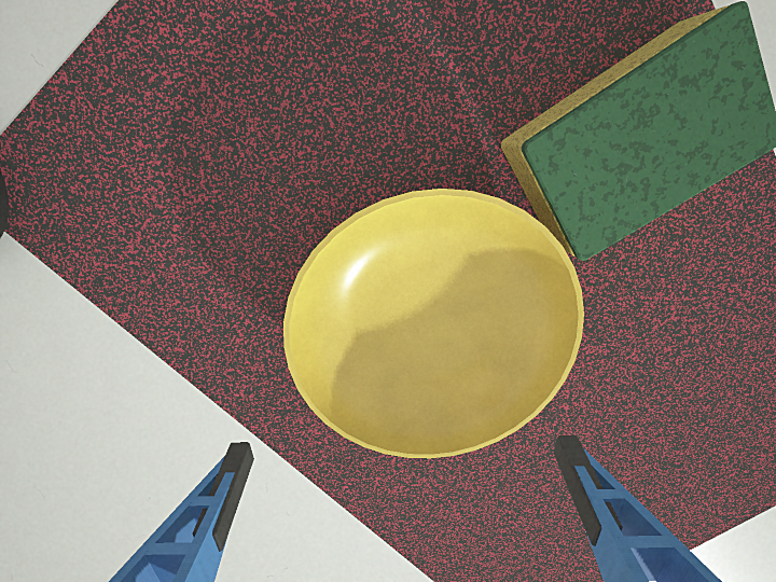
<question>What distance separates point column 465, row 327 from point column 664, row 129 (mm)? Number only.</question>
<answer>141</answer>
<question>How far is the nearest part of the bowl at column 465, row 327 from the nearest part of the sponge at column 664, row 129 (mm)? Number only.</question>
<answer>5</answer>
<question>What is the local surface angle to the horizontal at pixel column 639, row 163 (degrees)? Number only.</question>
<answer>0</answer>
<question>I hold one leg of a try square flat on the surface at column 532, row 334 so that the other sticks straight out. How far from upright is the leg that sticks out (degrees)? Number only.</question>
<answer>44</answer>
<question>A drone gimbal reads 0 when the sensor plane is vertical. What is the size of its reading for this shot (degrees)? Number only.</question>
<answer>68</answer>
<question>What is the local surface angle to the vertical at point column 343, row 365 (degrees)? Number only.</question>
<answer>53</answer>
